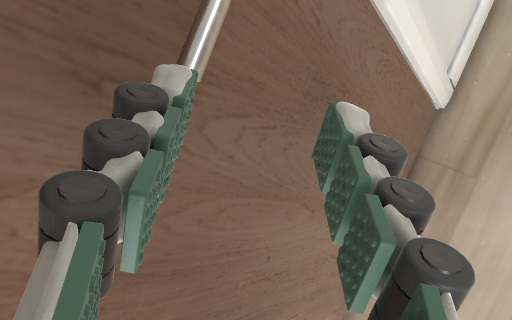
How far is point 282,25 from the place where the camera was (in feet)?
1.48

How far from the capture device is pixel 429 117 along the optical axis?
1.15 meters

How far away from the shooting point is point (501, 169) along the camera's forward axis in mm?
1119

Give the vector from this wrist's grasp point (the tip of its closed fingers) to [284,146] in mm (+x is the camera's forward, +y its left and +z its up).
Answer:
(407, -32, 10)

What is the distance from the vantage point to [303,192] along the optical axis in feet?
2.17

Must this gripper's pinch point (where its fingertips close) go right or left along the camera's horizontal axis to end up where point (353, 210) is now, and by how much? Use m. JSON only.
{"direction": "right", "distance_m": 0.025}

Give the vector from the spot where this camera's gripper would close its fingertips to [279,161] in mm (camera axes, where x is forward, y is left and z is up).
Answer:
(412, -27, -7)

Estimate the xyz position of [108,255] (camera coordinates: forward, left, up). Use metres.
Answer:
(0.095, 0.029, -0.018)

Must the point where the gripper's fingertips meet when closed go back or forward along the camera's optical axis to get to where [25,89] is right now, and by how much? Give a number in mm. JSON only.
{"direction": "forward", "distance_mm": 113}

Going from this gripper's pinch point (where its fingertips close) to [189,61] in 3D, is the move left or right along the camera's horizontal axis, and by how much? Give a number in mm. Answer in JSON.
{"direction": "left", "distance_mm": 38}

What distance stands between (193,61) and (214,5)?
0.03 meters

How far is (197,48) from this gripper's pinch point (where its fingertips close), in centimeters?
14.0

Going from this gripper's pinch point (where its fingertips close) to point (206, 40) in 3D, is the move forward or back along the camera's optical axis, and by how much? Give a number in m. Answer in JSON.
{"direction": "forward", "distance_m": 0.123}

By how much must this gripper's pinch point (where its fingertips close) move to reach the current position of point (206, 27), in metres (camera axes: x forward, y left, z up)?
(0.121, 0.028, 0.067)

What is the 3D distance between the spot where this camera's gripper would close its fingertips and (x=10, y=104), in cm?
17.1

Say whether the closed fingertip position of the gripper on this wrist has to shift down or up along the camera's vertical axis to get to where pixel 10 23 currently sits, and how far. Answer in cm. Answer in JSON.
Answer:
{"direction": "up", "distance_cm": 6.2}

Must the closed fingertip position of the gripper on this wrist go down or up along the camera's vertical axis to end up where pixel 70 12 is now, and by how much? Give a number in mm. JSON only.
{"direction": "up", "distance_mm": 74}

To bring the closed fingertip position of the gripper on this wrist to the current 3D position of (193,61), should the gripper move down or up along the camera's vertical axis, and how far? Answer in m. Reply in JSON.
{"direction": "up", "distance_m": 0.050}
